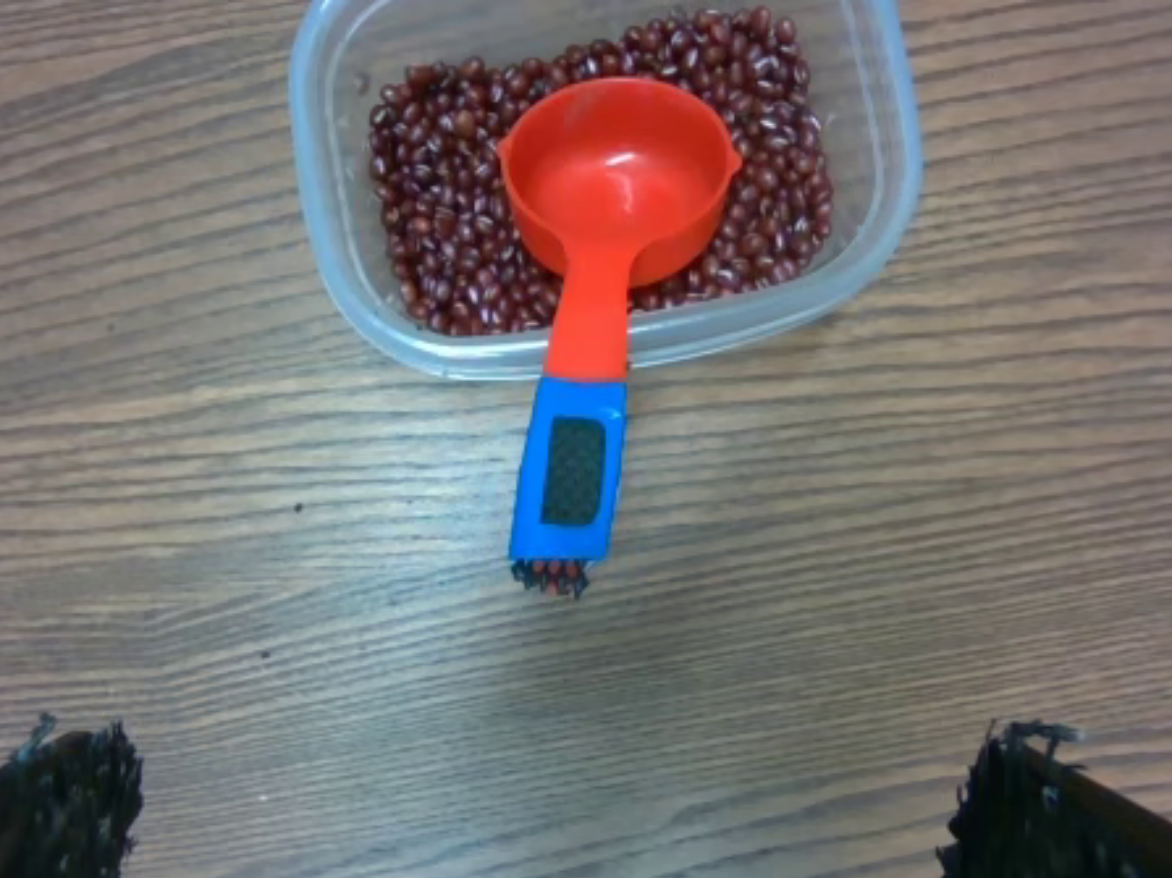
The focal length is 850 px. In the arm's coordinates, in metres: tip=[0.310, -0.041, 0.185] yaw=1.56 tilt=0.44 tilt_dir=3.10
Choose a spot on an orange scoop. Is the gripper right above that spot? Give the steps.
Orange scoop: at (620, 158)
Spot straight below the gripper: (551, 574)
Error right in the picture ≈ 0.021 m
Error up in the picture ≈ 0.133 m
Picture right, in the arm's axes = (cos(yaw), sin(yaw)) = (cos(1.56), sin(1.56)) = (0.011, 1.000)
Picture up, in the arm's axes = (-sin(yaw), cos(yaw)) = (-1.000, 0.011)
Move = error right · picture right + error up · picture up = 0.021 · (0.011, 1.000) + 0.133 · (-1.000, 0.011) = (-0.133, 0.022) m
Goal = tip + move = (0.310, -0.041) + (-0.133, 0.022) = (0.177, -0.019) m
Length of the move = √((-0.133)² + 0.022²) = 0.135 m
Lined up (within 0.02 m)? 0.135 ≥ 0.02, so no
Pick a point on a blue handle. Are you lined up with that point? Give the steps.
Blue handle: at (559, 522)
Spot straight below the gripper: (551, 574)
Error right in the picture ≈ 0.002 m
Error up in the picture ≈ 0.023 m
Picture right, in the arm's axes = (cos(yaw), sin(yaw)) = (cos(1.56), sin(1.56)) = (0.011, 1.000)
Picture up, in the arm's axes = (-sin(yaw), cos(yaw)) = (-1.000, 0.011)
Move = error right · picture right + error up · picture up = 0.002 · (0.011, 1.000) + 0.023 · (-1.000, 0.011) = (-0.023, 0.002) m
Goal = tip + move = (0.310, -0.041) + (-0.023, 0.002) = (0.287, -0.039) m
Length of the move = √((-0.023)² + 0.002²) = 0.023 m
Lined up (within 0.02 m)? 0.023 ≥ 0.02, so no
